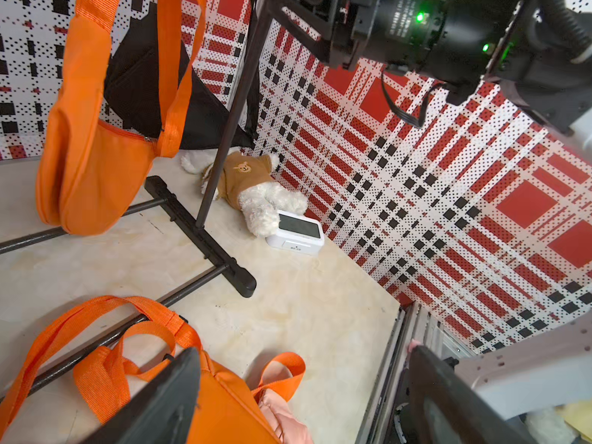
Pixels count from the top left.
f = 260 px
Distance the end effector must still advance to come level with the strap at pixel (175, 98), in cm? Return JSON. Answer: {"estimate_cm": 27.4}
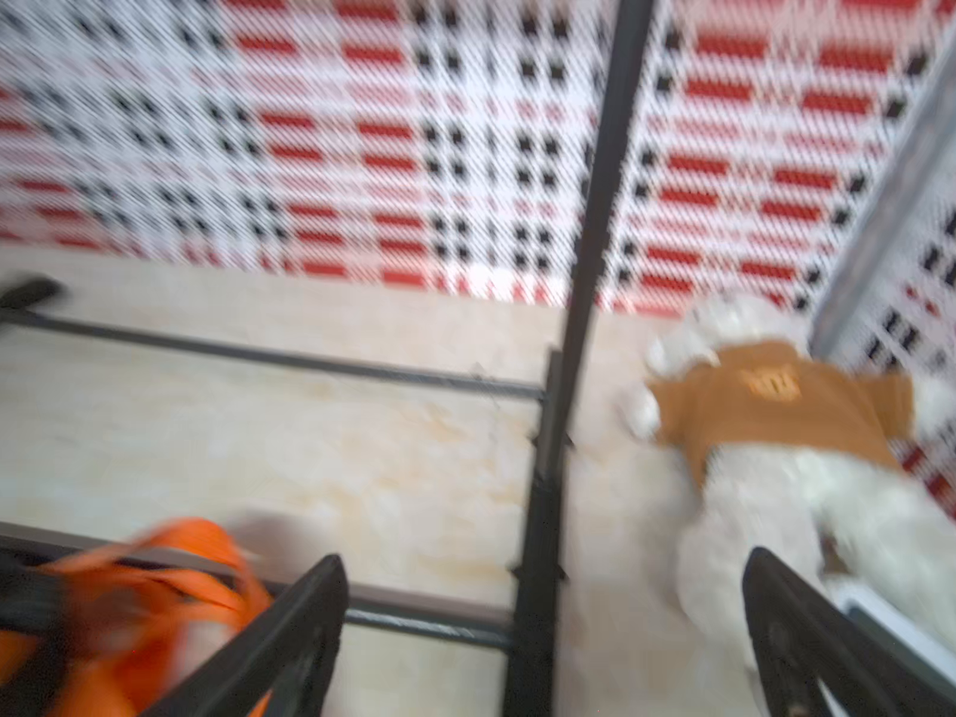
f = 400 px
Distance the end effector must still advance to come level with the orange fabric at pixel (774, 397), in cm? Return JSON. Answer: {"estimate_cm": 17.4}
